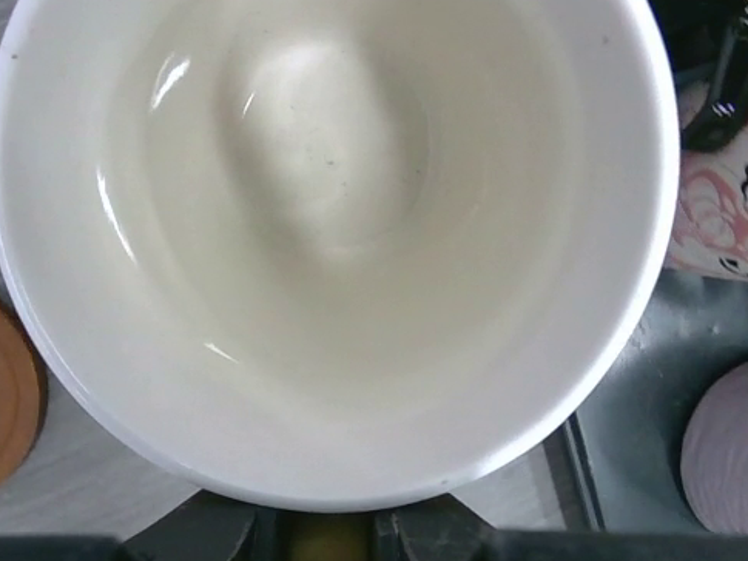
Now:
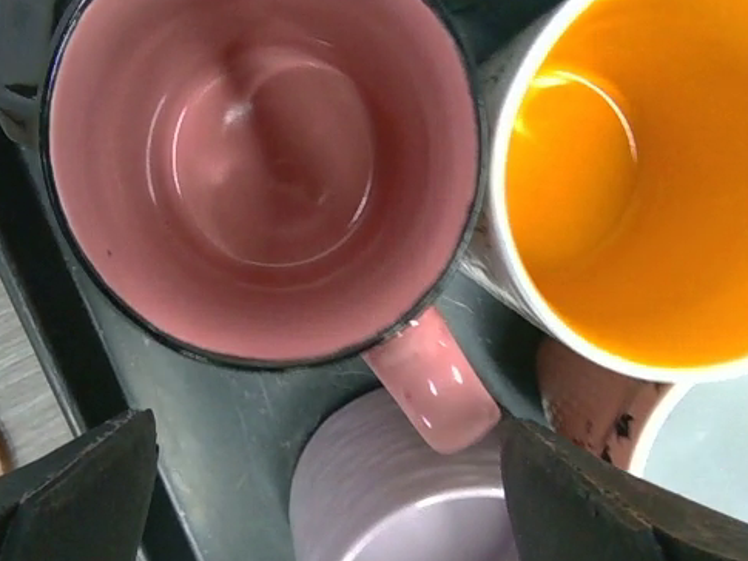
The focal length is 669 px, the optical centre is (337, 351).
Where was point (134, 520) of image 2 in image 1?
on the gripper
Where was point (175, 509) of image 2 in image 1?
[583, 456]
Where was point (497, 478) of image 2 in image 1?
out of view
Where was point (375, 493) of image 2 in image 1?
out of view
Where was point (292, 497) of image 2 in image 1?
[685, 444]
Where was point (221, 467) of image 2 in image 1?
[623, 421]
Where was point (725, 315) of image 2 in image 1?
out of view
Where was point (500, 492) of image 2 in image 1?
out of view
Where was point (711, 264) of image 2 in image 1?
out of view
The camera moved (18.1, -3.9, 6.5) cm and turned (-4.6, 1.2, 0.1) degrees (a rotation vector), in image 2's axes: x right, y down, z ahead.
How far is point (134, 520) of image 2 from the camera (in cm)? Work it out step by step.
Same point in image 1: it moves with the camera, so can't triangulate
Depth ≈ 13.7 cm
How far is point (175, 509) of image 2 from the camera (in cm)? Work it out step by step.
Same point in image 1: (583, 456)
Lens distortion: small
Without the rotation = (583, 456) rotated by (4.6, -1.2, -0.1) degrees = (565, 401)
Shift in x = 565 - 175 = 390 px
Pixels from centre = 565 - 337 = 228 px
Depth = (focal length × move right - pixels from centre × move ahead) / shift = (669 × 18.1 - 228 × 6.5) / 390 = (12108.9 - 1482) / 390 = 10626.9 / 390 = 27.2 cm
